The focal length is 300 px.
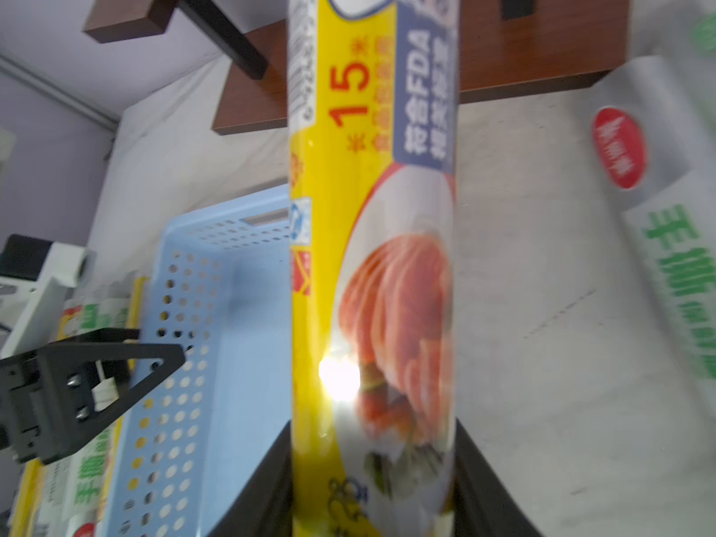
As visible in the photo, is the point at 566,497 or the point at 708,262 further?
the point at 566,497

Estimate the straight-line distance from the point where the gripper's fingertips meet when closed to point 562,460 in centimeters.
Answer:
16.4

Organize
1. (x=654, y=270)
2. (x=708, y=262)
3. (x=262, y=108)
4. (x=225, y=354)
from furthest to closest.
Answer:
(x=262, y=108) → (x=225, y=354) → (x=654, y=270) → (x=708, y=262)

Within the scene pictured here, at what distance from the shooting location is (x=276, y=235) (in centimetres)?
32.2

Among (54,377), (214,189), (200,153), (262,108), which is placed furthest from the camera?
(200,153)

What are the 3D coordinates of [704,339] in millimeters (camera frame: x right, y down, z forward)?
(170, 32, 141)

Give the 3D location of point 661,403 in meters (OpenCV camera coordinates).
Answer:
(0.176, 0.073, 0.168)

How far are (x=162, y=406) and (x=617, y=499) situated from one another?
14.45 inches

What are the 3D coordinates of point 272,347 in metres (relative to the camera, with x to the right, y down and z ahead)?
(-0.087, 0.075, 0.314)

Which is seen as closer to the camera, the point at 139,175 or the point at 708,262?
the point at 708,262

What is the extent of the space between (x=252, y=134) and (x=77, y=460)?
0.422 meters

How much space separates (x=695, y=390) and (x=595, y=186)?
0.420 ft

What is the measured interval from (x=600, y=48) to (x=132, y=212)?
2.198ft

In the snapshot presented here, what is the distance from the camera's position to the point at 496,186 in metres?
0.241

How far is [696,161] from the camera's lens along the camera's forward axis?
147 mm

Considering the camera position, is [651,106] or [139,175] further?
[139,175]

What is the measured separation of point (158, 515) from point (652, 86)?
0.487 m

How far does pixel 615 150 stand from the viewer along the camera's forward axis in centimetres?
17.4

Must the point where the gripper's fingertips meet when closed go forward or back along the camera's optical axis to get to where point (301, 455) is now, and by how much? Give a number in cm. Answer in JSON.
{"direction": "back", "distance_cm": 3.5}

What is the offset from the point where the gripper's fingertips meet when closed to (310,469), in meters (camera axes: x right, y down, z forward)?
(-0.013, -0.013, -0.037)

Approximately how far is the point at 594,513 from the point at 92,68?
0.890 metres

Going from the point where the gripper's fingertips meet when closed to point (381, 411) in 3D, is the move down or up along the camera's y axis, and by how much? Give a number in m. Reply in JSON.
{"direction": "up", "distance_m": 0.025}

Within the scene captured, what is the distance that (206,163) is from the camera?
18.24 inches

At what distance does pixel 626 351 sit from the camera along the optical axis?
0.180m

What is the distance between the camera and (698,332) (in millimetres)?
143

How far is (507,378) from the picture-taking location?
0.209m

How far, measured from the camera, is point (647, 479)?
0.164 m
